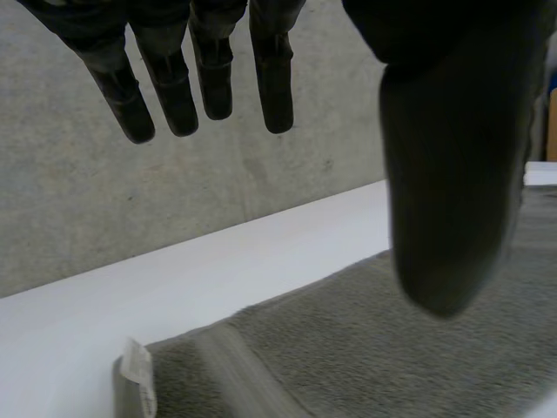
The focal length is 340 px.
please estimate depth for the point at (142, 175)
23 in or so.
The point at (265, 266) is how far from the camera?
It's roughly 19 in from the lens.
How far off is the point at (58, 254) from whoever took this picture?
Close to 21 in.
